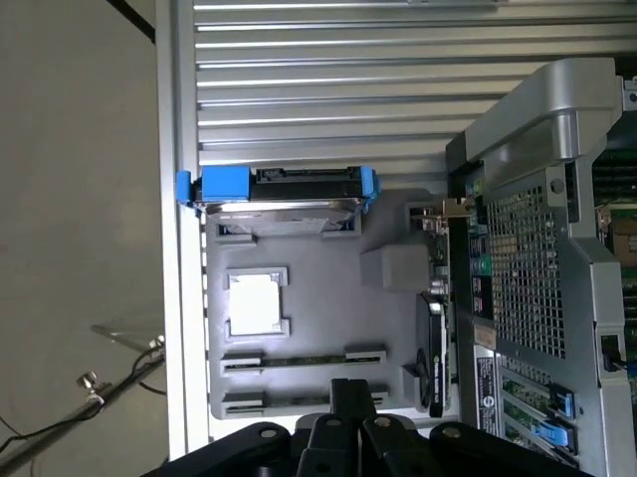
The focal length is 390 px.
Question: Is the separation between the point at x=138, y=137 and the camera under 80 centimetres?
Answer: Nope

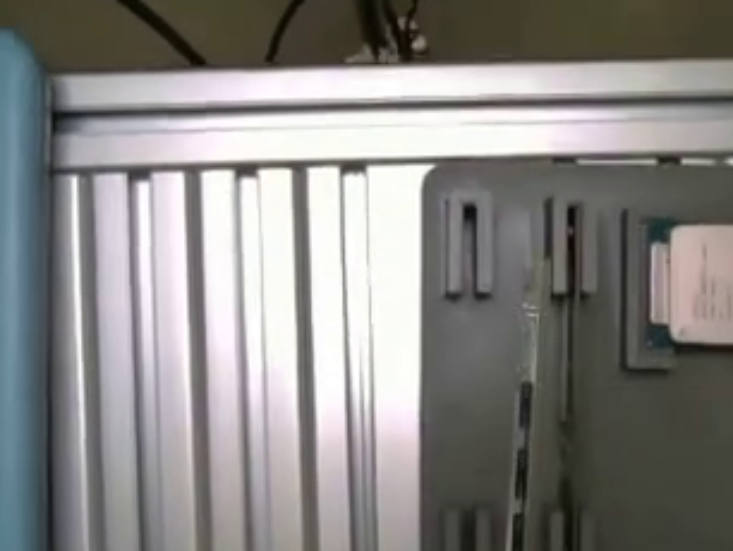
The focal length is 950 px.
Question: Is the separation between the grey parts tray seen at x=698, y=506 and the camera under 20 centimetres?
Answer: Nope

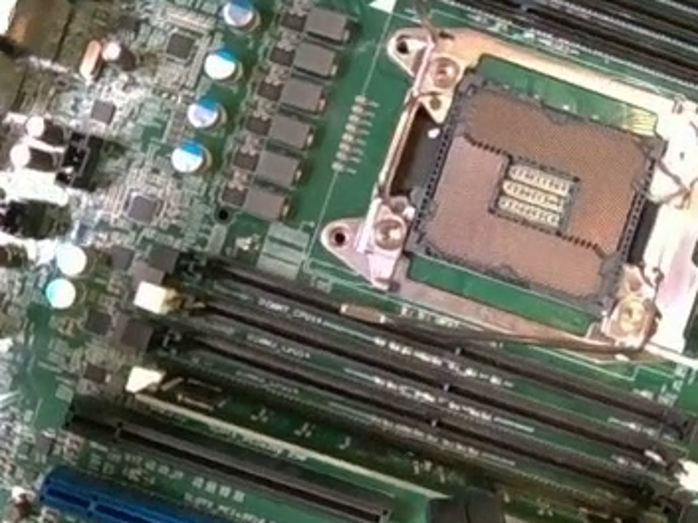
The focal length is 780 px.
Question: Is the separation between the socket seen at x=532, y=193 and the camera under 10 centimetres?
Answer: Nope

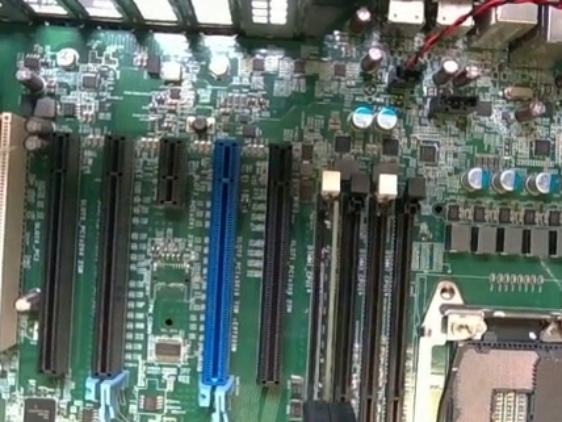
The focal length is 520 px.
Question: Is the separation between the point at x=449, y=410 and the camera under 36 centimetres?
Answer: Yep

